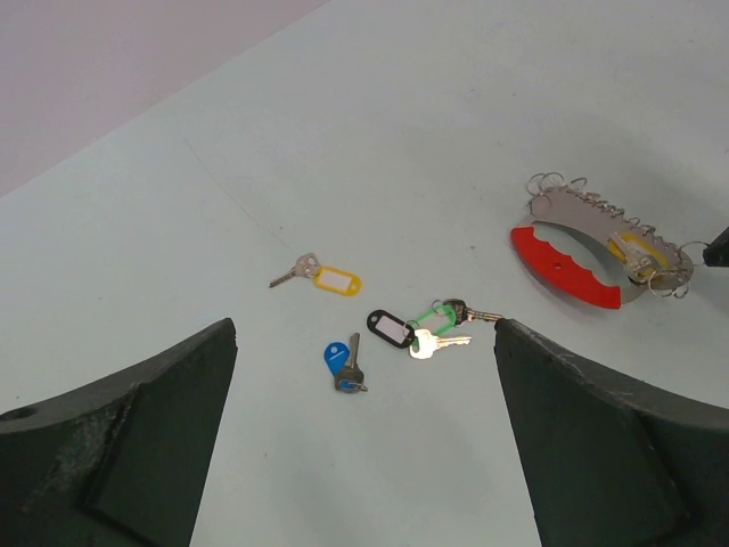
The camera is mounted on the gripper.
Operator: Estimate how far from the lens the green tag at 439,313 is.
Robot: 15.4 inches
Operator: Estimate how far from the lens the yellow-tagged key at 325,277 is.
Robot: 16.8 inches
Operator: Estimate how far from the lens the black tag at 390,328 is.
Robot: 15.3 inches
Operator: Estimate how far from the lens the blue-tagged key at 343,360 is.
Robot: 15.1 inches
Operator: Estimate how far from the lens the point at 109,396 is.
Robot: 3.3 inches
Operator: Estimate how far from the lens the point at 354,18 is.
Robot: 24.5 inches
